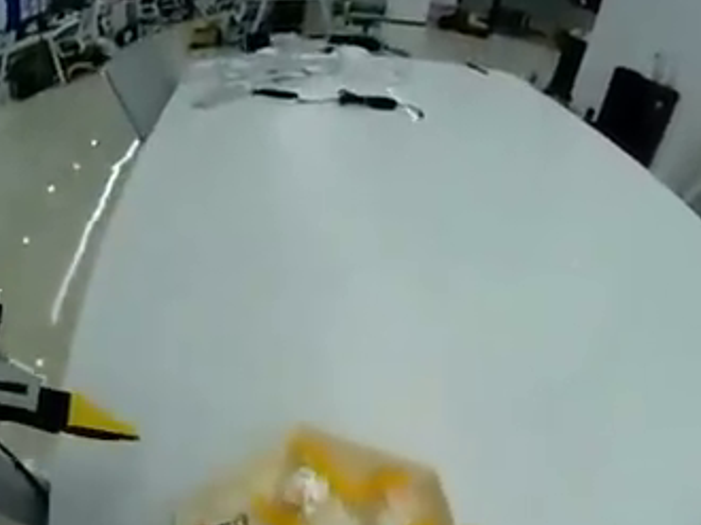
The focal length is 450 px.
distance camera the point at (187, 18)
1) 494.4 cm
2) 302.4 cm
1
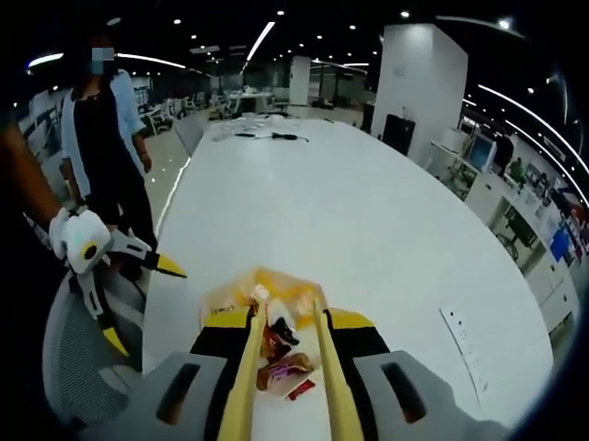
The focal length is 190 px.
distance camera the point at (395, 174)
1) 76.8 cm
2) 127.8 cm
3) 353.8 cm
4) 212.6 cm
1
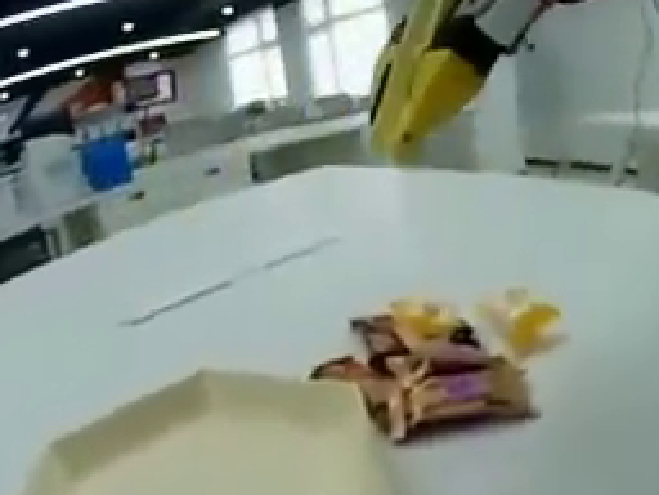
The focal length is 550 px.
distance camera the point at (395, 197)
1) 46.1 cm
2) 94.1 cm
2
